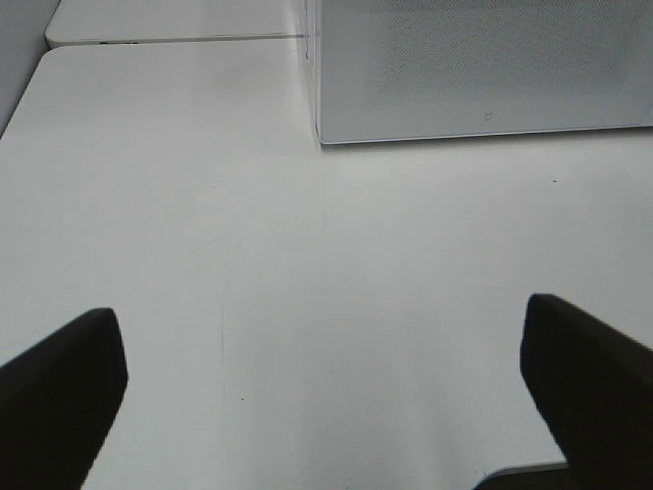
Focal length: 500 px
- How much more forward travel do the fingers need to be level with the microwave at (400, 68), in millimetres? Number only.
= 387
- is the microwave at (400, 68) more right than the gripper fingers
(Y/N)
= Y
